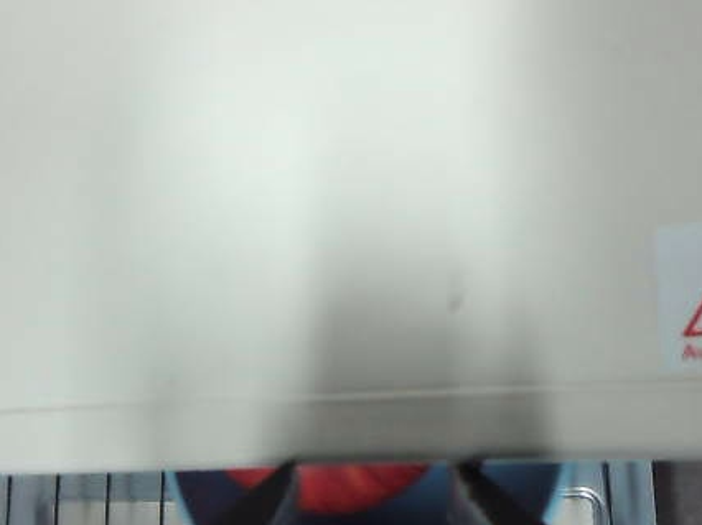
Move the end effector until it points at the apple — how far in each direction, sideways and vertical?
A) left 15 mm, up 50 mm B) left 15 mm, down 50 mm
B) left 15 mm, down 50 mm
Along the gripper's forward direction, how far do the fingertips have left to the apple?
A) 156 mm B) 38 mm C) 318 mm D) 77 mm
D) 77 mm
